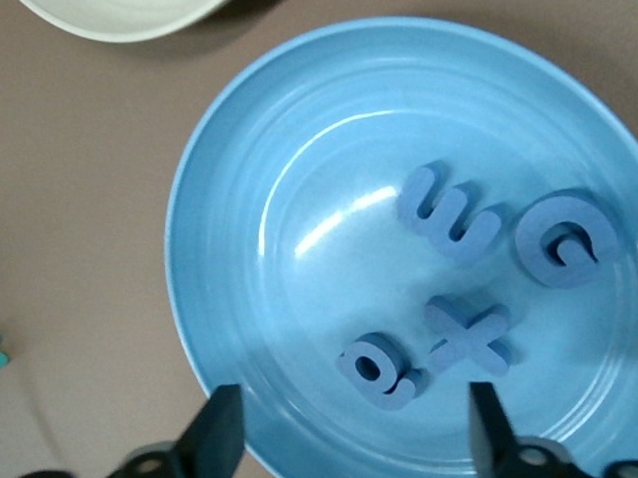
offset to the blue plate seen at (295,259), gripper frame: left by 0.029 m, up by 0.034 m, forward by 0.060 m
